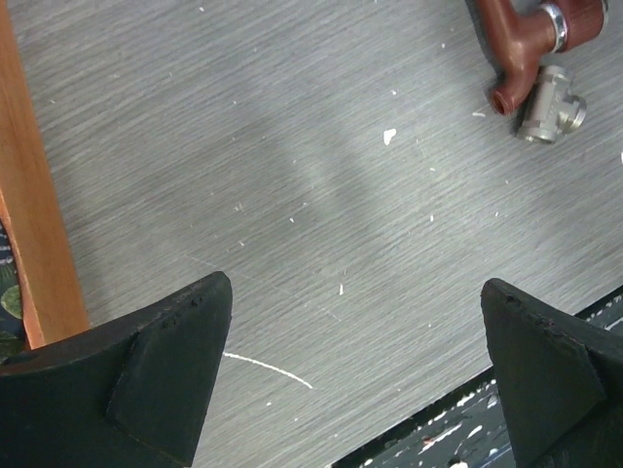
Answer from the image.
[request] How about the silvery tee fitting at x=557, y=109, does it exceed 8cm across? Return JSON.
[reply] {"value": false}
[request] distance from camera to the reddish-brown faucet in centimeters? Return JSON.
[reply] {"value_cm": 25.7}
